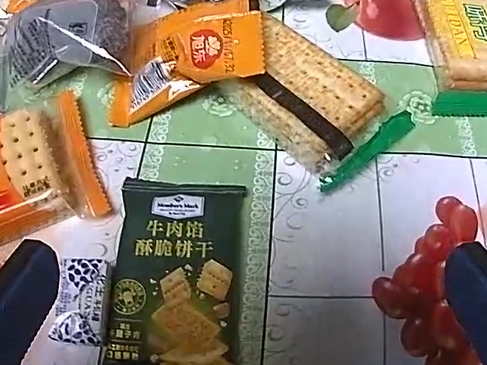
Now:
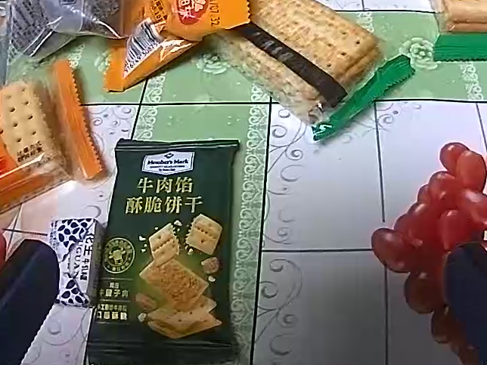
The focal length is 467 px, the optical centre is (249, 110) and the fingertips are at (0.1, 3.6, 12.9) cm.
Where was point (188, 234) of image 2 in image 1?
[200, 279]
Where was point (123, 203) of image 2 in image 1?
[133, 245]
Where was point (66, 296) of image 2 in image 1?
[78, 336]
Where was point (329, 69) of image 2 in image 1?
[337, 122]
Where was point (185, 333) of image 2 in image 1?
out of view
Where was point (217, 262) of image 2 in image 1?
[228, 307]
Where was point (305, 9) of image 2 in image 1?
[313, 59]
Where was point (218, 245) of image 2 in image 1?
[229, 291]
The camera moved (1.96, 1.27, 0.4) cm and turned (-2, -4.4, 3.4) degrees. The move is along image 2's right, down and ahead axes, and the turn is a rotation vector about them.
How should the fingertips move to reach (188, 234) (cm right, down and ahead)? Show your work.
Match in image 1: (200, 279)
Lens distortion: small
Corrected for the turn = (200, 279) rotated by (2, 4.4, -3.4) degrees = (246, 262)
Parallax in x = 246 - 188 = 58 px
Pixels from centre = 246 - 249 = -3 px
Depth = (focal length * move right - pixels from centre * move ahead) / parallax = (467 * 1.96 - (-3) * 0.4) / 58 = (915.32 - (-1.2)) / 58 = 916.52 / 58 = 15.8 cm
Right of the camera = (x - centre x) * depth / focal length = (188 - 249) * 15.8 / 467 = -2.1 cm
Down from the camera = (y - centre y) * depth / focal length = (234 - 110) * 15.8 / 467 = 4.2 cm
From the fingertips = (right, down, depth) - fingertips = (-2.1, 4.2, 15.8) - (0.1, 3.6, 12.9) = (-2.2, 0.6, 2.9) cm
Between the fingers? no
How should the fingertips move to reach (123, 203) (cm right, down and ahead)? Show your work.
Match in image 1: (133, 245)
Lens distortion: small
Corrected for the turn = (133, 245) rotated by (2, 4.4, -3.4) degrees = (179, 231)
Parallax in x = 179 - 123 = 56 px
Pixels from centre = 179 - 249 = -70 px
Depth = (focal length * move right - pixels from centre * move ahead) / parallax = (467 * 1.96 - (-70) * 0.4) / 56 = (915.32 - (-28)) / 56 = 943.32 / 56 = 16.8 cm
Right of the camera ~ -4.7 cm
Down from the camera ~ 3.5 cm
From the fingertips = (right, down, depth) - fingertips = (-4.7, 3.5, 16.8) - (0.1, 3.6, 12.9) = (-4.8, -0.1, 3.9) cm
Between the fingers? no
